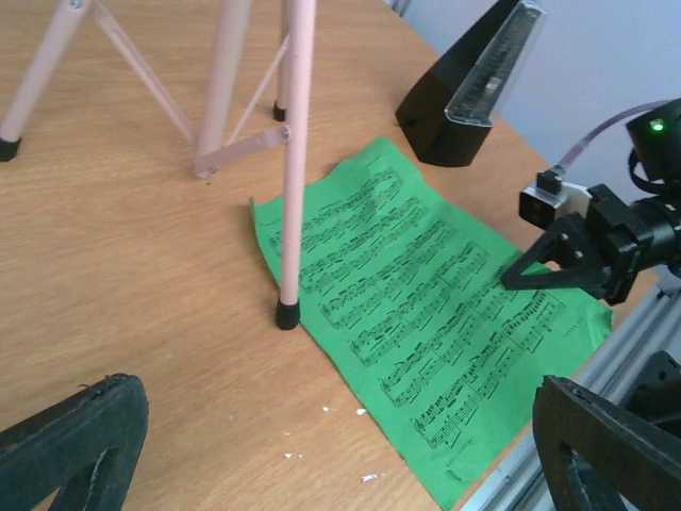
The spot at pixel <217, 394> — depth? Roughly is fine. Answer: ~0.29 meters.
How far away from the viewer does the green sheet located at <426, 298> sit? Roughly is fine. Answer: ~0.39 meters.
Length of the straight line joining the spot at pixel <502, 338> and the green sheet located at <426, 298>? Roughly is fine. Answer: ~0.08 meters.
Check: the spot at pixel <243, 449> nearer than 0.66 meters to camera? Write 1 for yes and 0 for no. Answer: 1
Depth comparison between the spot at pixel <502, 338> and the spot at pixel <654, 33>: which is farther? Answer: The spot at pixel <654, 33>.
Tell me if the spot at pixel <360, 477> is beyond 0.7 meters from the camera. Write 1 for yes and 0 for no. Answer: 0
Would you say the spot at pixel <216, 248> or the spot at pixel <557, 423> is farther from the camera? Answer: The spot at pixel <216, 248>.
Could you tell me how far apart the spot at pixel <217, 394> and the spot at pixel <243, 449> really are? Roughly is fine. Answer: ~0.04 meters.
